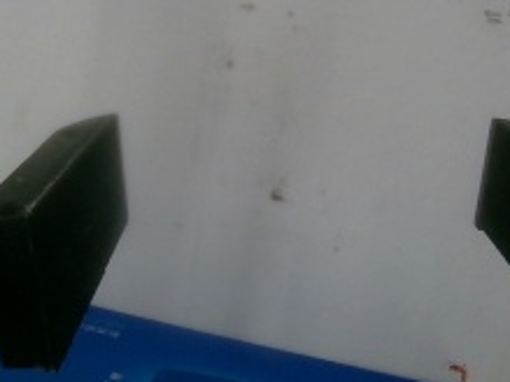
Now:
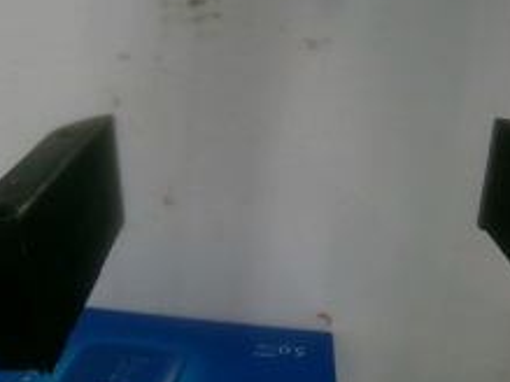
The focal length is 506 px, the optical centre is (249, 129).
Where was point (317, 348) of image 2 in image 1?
out of view
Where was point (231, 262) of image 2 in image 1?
[347, 283]
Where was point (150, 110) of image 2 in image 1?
[271, 78]
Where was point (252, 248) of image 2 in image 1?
[377, 269]
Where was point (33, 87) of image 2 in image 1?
[126, 33]
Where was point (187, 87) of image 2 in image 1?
[323, 54]
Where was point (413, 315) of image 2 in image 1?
out of view
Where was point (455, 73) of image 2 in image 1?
out of view
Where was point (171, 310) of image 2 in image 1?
[258, 337]
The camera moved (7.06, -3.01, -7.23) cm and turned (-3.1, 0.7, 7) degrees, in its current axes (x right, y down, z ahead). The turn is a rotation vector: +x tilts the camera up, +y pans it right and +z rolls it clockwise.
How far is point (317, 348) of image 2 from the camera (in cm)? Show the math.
Same point in image 1: out of view, so can't triangulate
Depth by eye: about 32.4 cm
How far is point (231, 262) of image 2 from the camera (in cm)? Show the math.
Same point in image 1: (347, 283)
Lens distortion: small
Without the rotation = (347, 283) rotated by (3.1, -0.7, -7) degrees = (355, 241)
Disparity in x = 355 - 231 = 124 px
Pixels from centre = 355 - 249 = 106 px
Depth = (focal length * move right - pixels from centre * move ahead) / disparity = (506 * 7.06 - 106 * (-7.23)) / 124 = (3572.36 - (-766.38)) / 124 = 4338.74 / 124 = 35.0 cm
